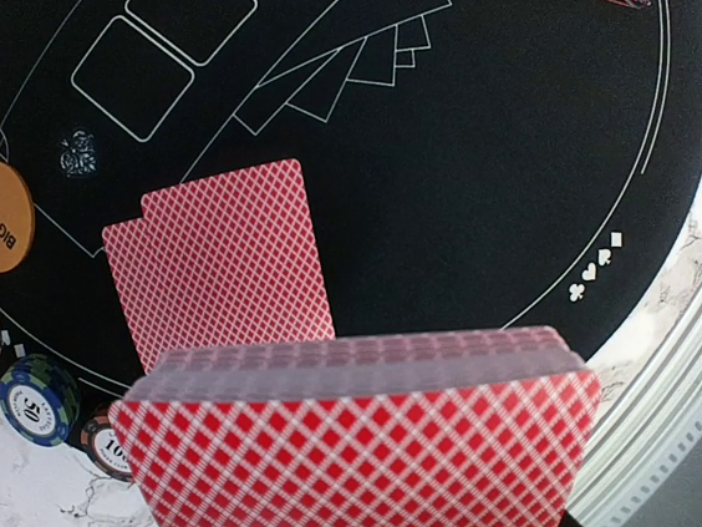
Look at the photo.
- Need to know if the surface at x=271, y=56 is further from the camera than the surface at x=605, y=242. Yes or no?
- no
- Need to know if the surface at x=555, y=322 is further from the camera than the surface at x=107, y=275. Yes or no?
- yes
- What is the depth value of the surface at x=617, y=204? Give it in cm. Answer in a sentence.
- The camera is separated from the surface at x=617, y=204 by 16.7 cm.
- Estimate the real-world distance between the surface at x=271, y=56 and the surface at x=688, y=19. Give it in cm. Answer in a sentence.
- The actual distance between the surface at x=271, y=56 and the surface at x=688, y=19 is close to 21.4 cm.
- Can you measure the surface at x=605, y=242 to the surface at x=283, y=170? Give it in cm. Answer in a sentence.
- A string stretched from the surface at x=605, y=242 to the surface at x=283, y=170 would measure 14.7 cm.
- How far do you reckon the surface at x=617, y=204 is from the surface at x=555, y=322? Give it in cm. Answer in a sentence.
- As the crow flies, the surface at x=617, y=204 to the surface at x=555, y=322 is 6.3 cm.
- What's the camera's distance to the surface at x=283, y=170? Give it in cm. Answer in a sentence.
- The z-distance from the camera to the surface at x=283, y=170 is 14.9 cm.
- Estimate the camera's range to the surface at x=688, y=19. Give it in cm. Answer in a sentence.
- Relative to the camera, the surface at x=688, y=19 sits at a depth of 14.6 cm.
